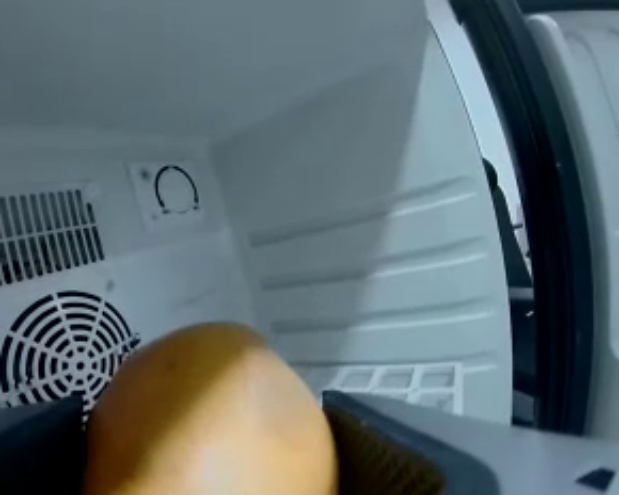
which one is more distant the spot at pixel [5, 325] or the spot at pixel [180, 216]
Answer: The farther one is the spot at pixel [180, 216].
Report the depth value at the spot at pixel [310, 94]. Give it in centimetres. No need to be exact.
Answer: The camera is 24 cm from the spot at pixel [310, 94].
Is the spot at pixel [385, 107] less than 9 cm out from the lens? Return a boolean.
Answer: False
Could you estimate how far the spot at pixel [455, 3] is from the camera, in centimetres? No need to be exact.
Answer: About 20 cm.
